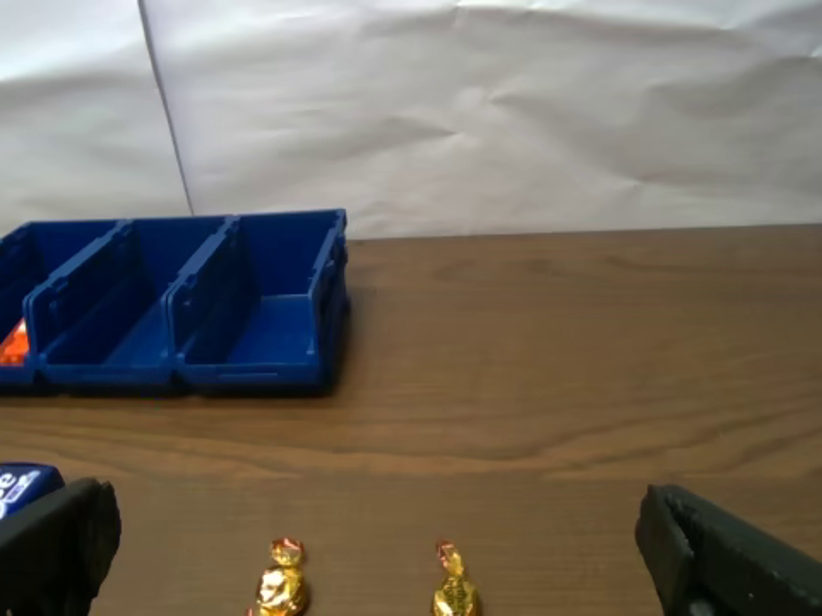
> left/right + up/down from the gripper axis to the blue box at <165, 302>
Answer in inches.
To line the gripper up with the blue box at <165, 302> in its own frame, it should move 5.7 inches to the left and 3.5 inches down.
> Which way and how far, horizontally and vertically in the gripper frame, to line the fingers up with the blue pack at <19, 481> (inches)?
The gripper should go 7.9 inches to the left and 5.8 inches down.
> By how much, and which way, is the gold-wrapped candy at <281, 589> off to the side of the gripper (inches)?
Something like 1.9 inches to the left.
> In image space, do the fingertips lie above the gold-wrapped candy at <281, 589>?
Yes.
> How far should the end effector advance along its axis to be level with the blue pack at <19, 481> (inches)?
5.7 inches.
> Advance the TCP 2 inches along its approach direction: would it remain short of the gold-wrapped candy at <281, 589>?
Yes
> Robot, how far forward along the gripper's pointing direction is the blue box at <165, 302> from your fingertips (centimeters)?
The blue box at <165, 302> is 24.1 centimeters ahead.
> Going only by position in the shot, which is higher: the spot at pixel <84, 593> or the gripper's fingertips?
In the shot, the gripper's fingertips appear higher than the spot at pixel <84, 593>.
